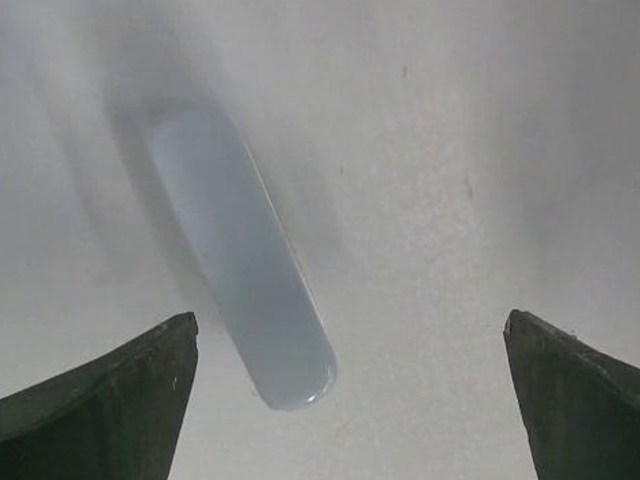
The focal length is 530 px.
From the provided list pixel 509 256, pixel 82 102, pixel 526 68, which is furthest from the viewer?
pixel 509 256

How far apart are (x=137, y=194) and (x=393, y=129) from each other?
0.10 meters

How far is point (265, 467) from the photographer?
9.39 inches

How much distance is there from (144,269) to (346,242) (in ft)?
0.25

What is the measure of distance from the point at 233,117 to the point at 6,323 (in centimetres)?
11.2

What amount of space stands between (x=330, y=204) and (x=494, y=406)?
133 millimetres

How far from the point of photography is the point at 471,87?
0.20 m

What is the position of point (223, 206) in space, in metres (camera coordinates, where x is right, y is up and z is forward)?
(-0.035, 0.012, 0.199)

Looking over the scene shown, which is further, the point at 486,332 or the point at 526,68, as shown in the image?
the point at 486,332

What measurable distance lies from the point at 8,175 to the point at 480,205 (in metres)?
0.17

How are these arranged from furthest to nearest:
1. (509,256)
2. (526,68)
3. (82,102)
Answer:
1. (509,256)
2. (526,68)
3. (82,102)

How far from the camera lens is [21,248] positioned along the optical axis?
0.630 feet

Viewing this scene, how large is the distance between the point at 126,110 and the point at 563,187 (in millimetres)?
175

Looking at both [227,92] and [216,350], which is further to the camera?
[216,350]

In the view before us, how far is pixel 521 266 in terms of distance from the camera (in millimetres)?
230

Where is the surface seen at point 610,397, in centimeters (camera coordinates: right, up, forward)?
(4.8, -2.6, 8.4)

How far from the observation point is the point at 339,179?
8.02 inches

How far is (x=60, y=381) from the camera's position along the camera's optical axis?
0.322 feet

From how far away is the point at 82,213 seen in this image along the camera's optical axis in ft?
0.63

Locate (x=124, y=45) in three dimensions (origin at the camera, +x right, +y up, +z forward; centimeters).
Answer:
(-6.4, 6.4, 17.8)

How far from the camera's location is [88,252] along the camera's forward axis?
196mm

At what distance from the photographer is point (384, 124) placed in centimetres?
20.0
